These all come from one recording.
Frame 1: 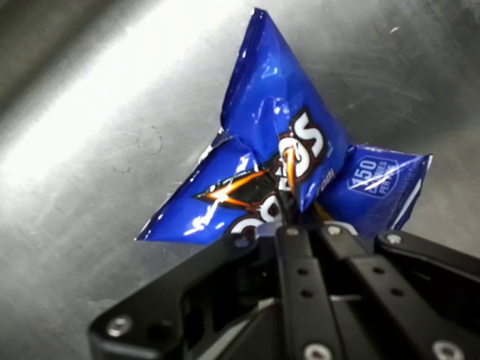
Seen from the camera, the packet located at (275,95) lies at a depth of 146 millimetres.
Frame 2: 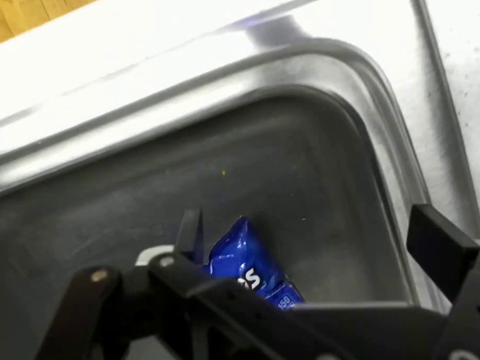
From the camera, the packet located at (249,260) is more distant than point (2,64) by 122 millimetres.
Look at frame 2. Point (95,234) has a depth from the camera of 394 millimetres.
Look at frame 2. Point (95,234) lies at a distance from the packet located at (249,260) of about 164 millimetres.
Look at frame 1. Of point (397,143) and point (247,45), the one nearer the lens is point (247,45).
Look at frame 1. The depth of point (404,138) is 213 millimetres.
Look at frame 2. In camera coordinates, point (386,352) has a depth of 79 millimetres.
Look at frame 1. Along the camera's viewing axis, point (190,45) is 200 millimetres out.
